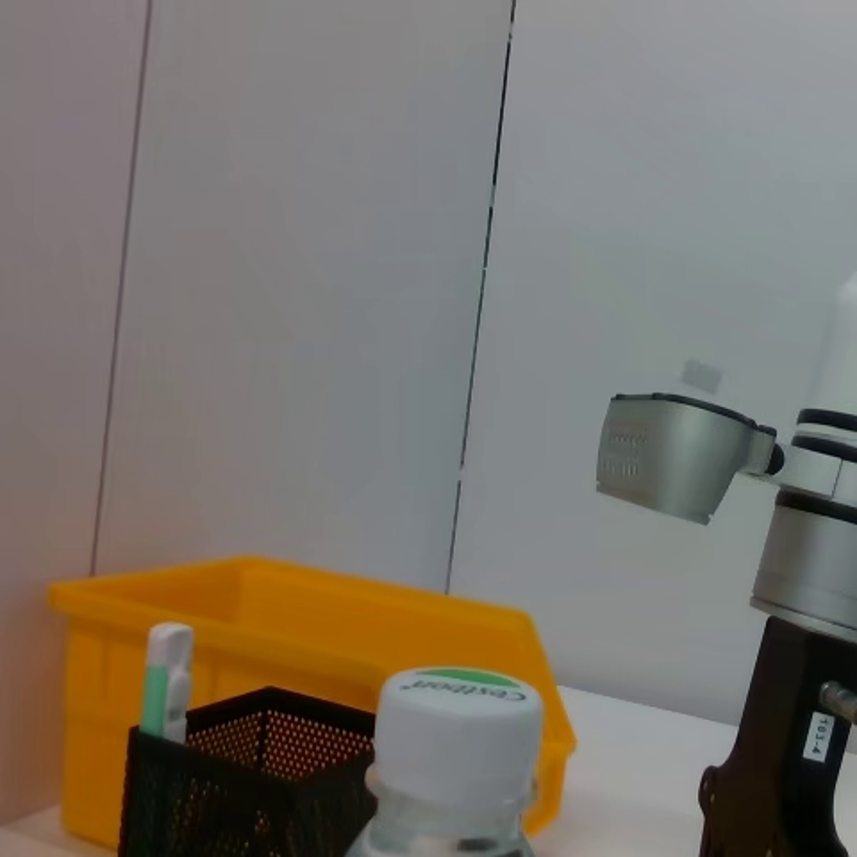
What distance separates the white cap from the camera? No need to be exact.
0.20 m
is the white cap thinner than 0.02 m across
Answer yes or no.
No
